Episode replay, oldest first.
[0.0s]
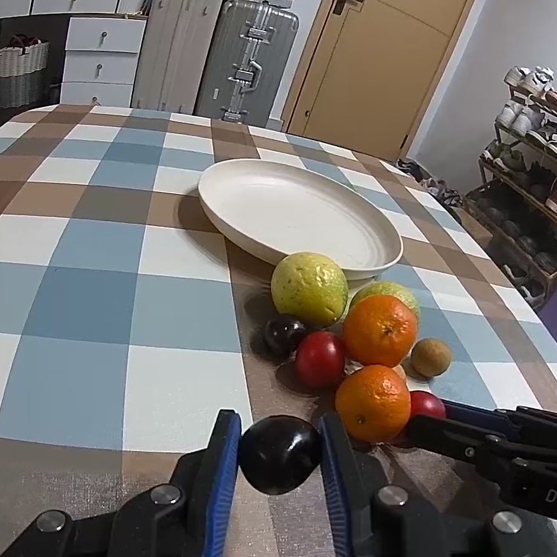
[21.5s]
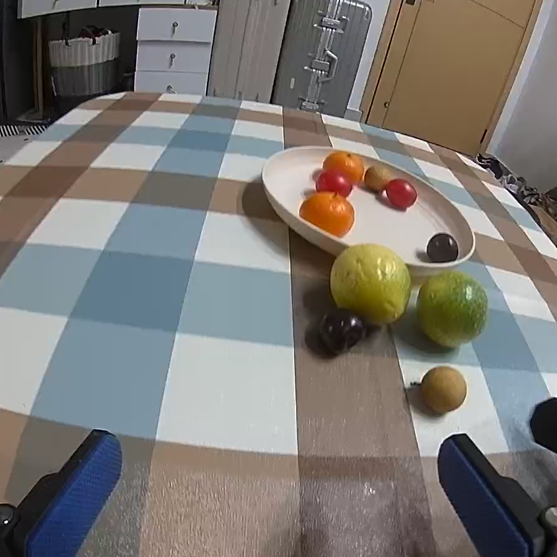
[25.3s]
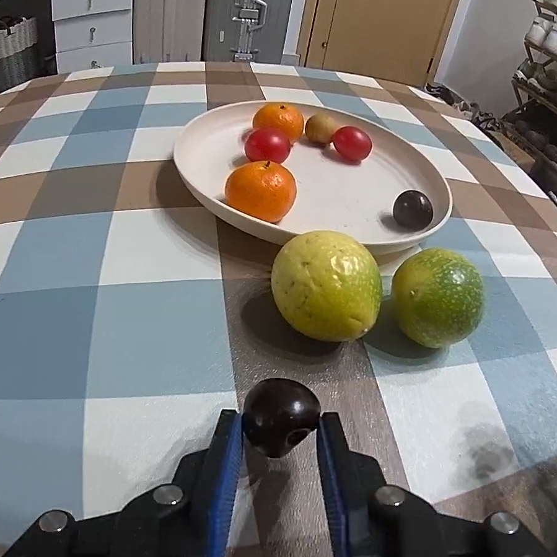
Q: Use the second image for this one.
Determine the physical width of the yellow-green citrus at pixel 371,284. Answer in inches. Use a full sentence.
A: The true width of the yellow-green citrus at pixel 371,284 is 1.9 inches.
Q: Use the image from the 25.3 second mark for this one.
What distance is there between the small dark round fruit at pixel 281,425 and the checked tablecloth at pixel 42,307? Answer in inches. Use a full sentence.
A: The estimated distance from the checked tablecloth at pixel 42,307 to the small dark round fruit at pixel 281,425 is 5.5 inches.
